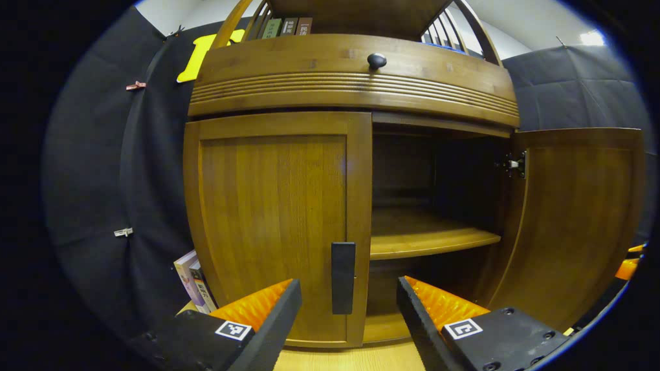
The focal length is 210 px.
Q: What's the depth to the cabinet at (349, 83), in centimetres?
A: 25.3 cm
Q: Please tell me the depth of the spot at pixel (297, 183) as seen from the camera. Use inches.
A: 10.8 in
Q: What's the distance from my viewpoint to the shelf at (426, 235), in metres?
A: 0.345 m
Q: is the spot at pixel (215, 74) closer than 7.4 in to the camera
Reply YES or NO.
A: NO
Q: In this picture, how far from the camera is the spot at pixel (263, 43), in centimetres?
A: 25.1 cm
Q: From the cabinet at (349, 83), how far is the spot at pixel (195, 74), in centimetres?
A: 80.1 cm
